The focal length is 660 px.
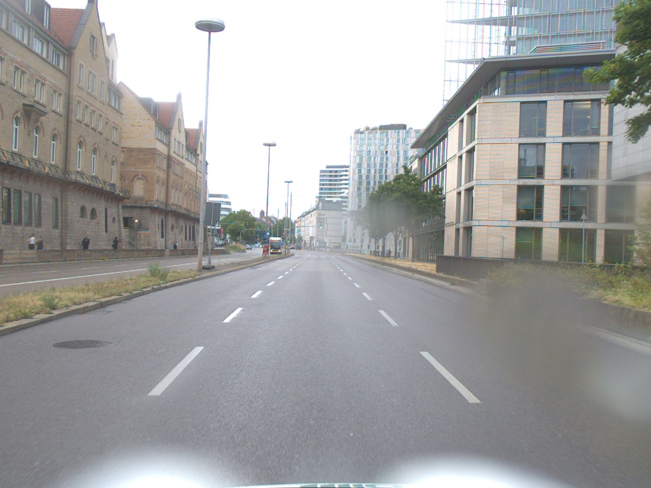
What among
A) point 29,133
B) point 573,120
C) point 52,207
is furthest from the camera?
point 573,120

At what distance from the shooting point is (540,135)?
6025cm

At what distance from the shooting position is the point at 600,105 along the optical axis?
1614 cm

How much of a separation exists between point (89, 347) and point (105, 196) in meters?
55.6

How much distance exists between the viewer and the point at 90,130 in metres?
57.6

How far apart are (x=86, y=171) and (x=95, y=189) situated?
6.06 ft

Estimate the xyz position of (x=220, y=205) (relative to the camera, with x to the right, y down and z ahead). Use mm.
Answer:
(-5772, -1994, 35936)

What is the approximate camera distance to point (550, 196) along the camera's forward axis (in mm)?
59490

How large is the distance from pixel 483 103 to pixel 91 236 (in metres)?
37.7

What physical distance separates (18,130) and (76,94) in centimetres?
925

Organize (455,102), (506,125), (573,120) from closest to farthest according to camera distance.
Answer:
1. (506,125)
2. (573,120)
3. (455,102)

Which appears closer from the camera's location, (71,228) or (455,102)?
(71,228)

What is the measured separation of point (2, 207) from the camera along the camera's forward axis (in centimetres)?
4303

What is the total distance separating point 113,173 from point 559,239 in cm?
4404

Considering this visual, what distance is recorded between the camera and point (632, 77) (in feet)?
51.2

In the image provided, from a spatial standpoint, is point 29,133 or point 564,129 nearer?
point 29,133

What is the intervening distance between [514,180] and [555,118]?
20.9ft

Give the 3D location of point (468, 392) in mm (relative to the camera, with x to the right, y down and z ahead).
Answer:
(1479, 1471, 6845)

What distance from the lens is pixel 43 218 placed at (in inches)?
1942

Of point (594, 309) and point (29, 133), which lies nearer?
point (594, 309)

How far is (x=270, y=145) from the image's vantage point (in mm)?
72459

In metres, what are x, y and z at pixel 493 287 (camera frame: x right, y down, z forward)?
(4.93, 1.22, 19.35)

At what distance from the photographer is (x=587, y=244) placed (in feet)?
193
